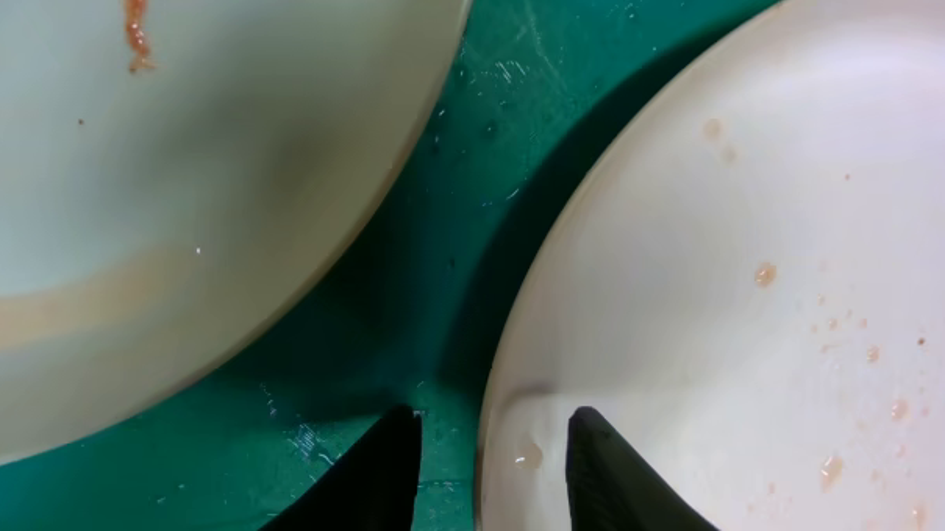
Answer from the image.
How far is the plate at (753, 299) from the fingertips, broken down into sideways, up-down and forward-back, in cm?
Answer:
5.9 cm to the right; 1.2 cm up; 2.7 cm forward
